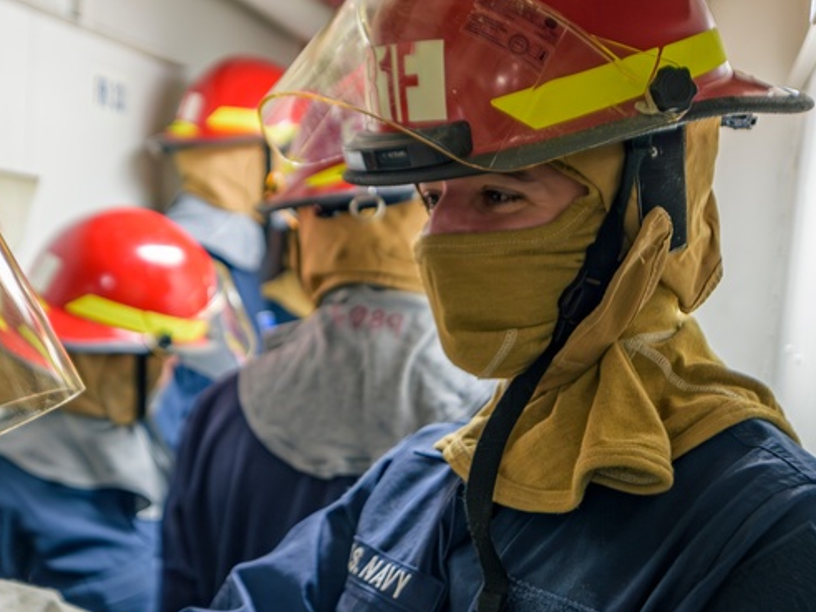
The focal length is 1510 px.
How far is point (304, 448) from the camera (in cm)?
153.7
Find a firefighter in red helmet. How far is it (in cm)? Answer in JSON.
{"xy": [105, 433], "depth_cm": 185.7}
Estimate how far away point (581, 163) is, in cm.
99.4
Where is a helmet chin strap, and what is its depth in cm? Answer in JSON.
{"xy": [574, 306], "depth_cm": 98.7}
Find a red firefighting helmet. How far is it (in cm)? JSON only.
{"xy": [511, 50], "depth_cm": 100.8}
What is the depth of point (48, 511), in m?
1.766
